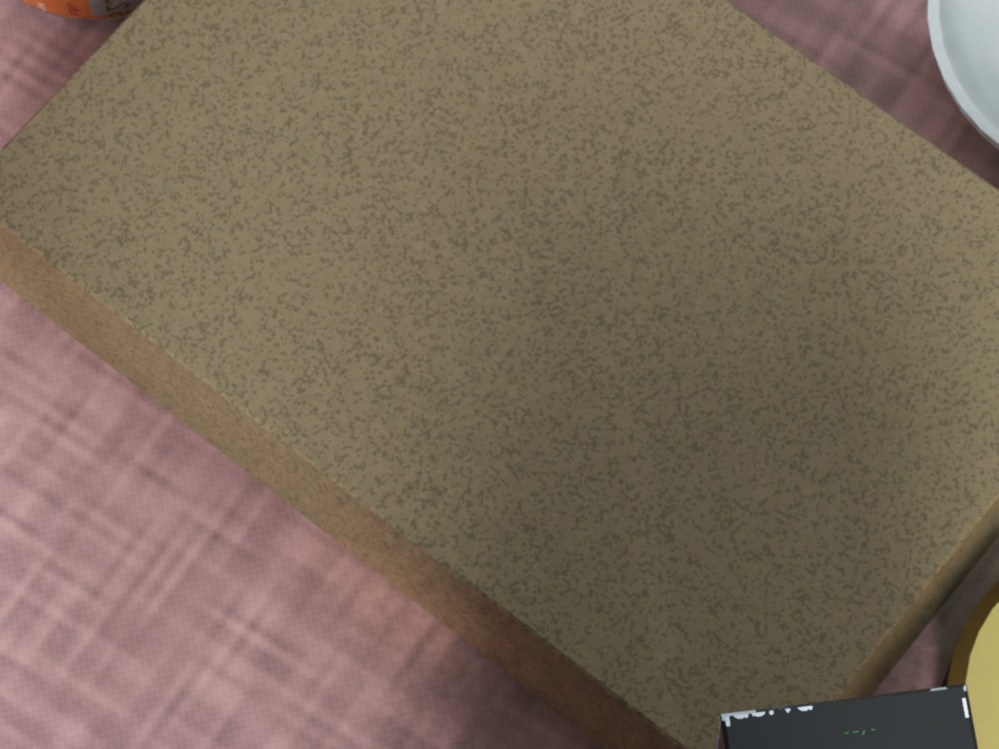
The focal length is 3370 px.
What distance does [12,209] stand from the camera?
84.8cm

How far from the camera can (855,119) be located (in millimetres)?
852

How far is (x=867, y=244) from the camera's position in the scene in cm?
83.9

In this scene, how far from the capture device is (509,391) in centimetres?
82.6

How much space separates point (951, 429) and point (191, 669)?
201 mm

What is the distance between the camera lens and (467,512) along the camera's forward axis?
815 millimetres

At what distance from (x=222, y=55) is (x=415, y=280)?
3.18 inches

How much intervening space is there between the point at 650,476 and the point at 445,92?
116mm

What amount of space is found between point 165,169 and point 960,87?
0.684 ft

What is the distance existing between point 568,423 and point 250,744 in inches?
4.59

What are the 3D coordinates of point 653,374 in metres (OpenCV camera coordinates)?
(0.038, 0.000, 0.827)

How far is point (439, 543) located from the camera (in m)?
0.812

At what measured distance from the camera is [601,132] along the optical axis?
852 millimetres

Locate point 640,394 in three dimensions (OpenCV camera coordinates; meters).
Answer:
(0.035, 0.005, 0.825)

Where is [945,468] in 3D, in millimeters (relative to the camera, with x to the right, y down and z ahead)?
(108, 23, 816)

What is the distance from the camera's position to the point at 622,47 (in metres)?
0.861

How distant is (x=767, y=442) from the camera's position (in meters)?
0.820

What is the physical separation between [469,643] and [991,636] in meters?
0.132
